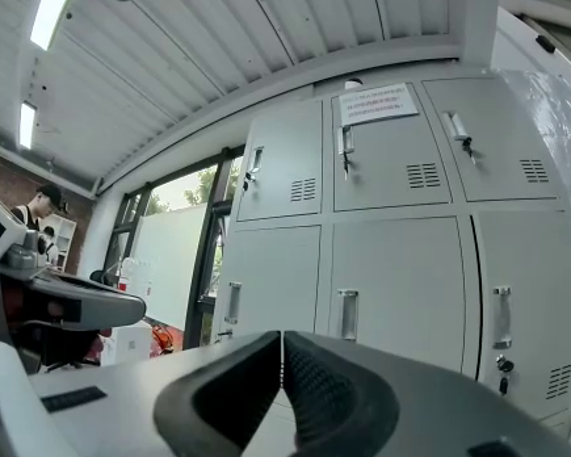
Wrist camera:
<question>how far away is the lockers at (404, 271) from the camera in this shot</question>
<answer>33.9 centimetres</answer>
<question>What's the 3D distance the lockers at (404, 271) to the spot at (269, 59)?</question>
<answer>179.6 centimetres</answer>
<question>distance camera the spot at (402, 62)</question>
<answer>105.4 centimetres</answer>
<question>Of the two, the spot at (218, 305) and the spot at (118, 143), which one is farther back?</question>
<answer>The spot at (118, 143)</answer>
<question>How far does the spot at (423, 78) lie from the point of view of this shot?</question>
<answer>45.3 centimetres</answer>
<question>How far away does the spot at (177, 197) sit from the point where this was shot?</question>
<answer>221.4 centimetres</answer>
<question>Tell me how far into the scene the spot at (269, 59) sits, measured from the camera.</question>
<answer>133.0 centimetres</answer>
